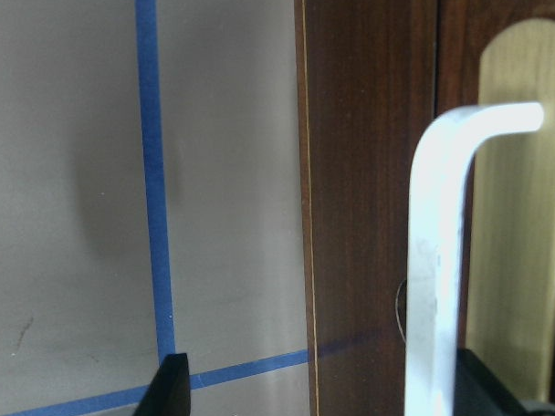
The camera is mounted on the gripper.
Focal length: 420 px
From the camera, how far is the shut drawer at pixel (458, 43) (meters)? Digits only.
0.136

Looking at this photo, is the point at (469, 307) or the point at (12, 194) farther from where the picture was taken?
point at (12, 194)

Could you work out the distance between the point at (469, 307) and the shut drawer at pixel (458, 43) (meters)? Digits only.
0.086

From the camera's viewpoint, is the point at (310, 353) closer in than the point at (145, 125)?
No.

